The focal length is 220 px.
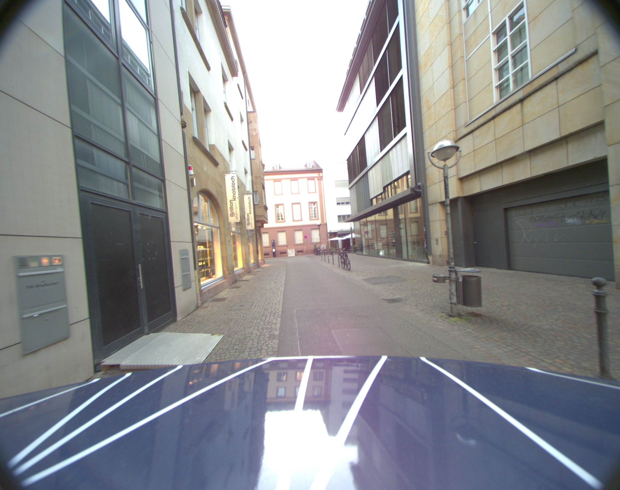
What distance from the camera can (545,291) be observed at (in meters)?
5.79

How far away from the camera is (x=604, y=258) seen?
18.4ft

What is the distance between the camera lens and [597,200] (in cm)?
566

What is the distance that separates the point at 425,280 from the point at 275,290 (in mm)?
5880

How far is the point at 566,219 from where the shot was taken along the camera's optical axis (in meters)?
6.31

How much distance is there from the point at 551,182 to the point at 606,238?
6.47ft

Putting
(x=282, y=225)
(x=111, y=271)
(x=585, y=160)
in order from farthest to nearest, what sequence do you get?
(x=282, y=225), (x=585, y=160), (x=111, y=271)

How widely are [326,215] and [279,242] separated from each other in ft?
29.0

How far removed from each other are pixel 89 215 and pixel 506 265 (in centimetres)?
1153

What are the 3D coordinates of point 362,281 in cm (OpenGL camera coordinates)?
(225, -149, -959)

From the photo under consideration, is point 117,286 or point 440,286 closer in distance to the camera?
point 117,286

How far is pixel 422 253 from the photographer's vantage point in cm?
1422

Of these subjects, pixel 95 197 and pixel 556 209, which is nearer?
pixel 95 197

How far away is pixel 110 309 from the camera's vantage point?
3185 mm

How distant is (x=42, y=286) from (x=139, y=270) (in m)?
1.61

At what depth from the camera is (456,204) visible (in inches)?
387

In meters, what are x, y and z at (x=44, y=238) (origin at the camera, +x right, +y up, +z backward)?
(-2.89, 0.09, -2.36)

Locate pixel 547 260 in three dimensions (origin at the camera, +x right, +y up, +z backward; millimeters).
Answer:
(7437, -409, -6865)

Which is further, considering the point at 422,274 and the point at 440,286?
the point at 422,274

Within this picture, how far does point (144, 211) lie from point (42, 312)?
109 inches

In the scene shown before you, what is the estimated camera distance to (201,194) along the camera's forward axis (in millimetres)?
7183

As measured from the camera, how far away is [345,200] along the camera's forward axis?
3581 cm

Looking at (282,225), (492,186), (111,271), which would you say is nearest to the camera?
(111,271)
